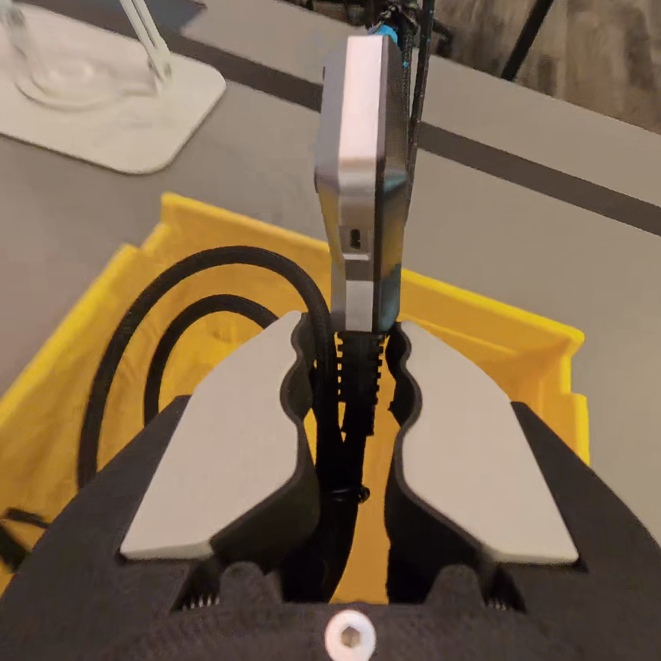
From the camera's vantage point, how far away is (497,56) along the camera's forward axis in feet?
6.669

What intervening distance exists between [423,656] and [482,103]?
0.551 metres

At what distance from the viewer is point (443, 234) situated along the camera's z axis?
0.365 metres

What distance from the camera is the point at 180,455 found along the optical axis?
0.253ft

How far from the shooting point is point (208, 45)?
1.512 ft

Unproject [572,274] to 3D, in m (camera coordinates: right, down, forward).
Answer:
(0.217, -0.047, 0.360)

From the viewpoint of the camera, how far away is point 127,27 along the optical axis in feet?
1.490

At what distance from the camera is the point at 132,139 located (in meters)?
0.367

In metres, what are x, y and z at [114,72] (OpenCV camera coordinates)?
(-0.192, -0.229, 0.400)

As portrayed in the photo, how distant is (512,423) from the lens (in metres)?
0.083

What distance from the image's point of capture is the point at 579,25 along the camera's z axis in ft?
7.770

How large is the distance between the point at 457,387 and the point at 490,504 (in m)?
0.032

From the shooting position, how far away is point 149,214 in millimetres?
332

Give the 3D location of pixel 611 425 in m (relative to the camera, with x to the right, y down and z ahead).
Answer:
(0.205, 0.071, 0.285)

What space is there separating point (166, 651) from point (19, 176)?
38.9cm

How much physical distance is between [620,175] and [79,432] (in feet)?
1.785
